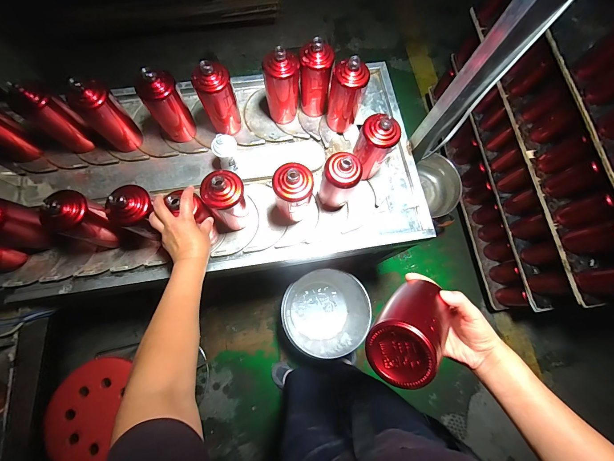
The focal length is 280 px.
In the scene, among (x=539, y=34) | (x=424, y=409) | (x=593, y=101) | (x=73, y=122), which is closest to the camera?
(x=539, y=34)

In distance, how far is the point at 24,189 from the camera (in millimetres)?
694

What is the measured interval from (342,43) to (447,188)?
1217mm

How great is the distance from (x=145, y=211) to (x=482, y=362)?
0.616 metres

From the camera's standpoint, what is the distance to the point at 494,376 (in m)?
0.376

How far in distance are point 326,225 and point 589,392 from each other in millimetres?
1580

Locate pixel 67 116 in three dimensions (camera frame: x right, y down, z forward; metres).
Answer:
(-0.555, -0.263, 0.655)

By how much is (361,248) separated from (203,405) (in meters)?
1.087

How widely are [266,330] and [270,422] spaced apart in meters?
0.375

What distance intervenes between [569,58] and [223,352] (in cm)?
163.3

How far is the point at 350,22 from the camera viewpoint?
6.240 ft

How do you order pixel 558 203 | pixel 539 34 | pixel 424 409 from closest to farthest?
pixel 539 34, pixel 558 203, pixel 424 409

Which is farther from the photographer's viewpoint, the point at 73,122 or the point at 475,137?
the point at 475,137

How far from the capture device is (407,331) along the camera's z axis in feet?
0.976

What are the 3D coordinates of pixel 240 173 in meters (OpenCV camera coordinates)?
(-0.173, -0.148, 0.730)

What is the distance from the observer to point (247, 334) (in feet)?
4.311

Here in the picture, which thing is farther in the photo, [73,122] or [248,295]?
[248,295]

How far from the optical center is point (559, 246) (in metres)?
0.917

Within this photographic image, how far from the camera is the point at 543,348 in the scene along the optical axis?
1347 millimetres

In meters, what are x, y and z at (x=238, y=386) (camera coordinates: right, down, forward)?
(-0.305, 0.696, 1.265)

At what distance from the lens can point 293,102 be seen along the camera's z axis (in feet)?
2.435

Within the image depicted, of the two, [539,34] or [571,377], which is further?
[571,377]

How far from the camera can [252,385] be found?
1252mm
